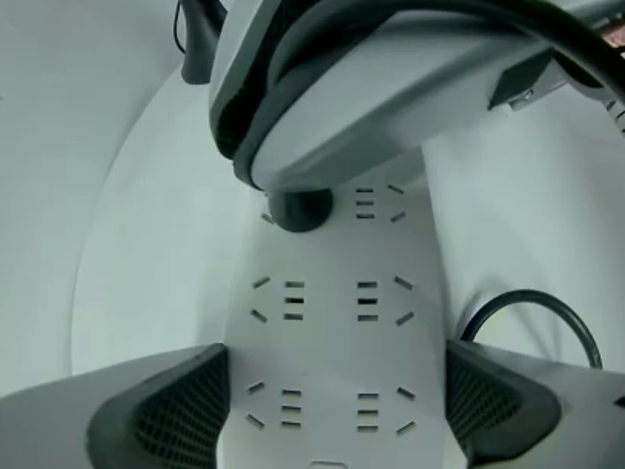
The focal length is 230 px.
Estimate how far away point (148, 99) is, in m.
0.19
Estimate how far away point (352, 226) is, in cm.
10.5
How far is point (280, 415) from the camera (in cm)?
8.0
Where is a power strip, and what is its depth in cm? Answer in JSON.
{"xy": [329, 303], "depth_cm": 9.6}
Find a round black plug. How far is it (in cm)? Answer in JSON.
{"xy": [301, 209], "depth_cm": 10.6}
